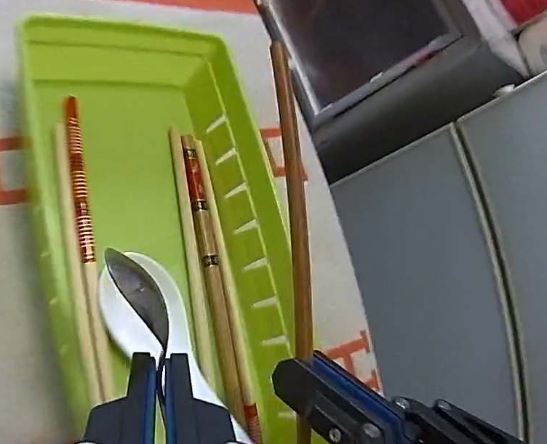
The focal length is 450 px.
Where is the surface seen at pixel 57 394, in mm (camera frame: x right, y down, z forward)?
(-90, 75, 166)

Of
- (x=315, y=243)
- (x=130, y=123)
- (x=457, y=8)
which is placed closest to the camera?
(x=130, y=123)

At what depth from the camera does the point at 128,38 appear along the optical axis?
0.206 meters

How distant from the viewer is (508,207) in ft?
1.769

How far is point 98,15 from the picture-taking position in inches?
9.58

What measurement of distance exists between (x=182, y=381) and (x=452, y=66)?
23.30 inches

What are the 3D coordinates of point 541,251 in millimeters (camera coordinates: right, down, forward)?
(357, 31, 510)

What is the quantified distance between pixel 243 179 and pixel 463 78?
483 millimetres

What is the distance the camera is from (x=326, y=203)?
1.003 ft

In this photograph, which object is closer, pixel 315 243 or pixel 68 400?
pixel 68 400

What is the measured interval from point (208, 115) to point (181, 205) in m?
0.055

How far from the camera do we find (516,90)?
1.681 feet

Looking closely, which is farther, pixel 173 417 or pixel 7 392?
pixel 7 392

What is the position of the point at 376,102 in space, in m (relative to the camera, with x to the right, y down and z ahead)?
(0.161, -0.178, 0.652)

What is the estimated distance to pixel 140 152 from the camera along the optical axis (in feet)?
0.752

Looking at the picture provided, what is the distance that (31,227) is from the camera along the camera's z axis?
0.181m

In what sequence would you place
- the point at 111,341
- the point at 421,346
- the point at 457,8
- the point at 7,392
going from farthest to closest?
the point at 421,346
the point at 457,8
the point at 111,341
the point at 7,392

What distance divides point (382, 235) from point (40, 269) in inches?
22.30

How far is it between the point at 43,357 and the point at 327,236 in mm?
193

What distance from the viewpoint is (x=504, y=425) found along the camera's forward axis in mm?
527

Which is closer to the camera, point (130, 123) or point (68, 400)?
point (68, 400)

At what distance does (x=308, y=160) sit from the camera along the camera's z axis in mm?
309

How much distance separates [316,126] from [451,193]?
249 millimetres
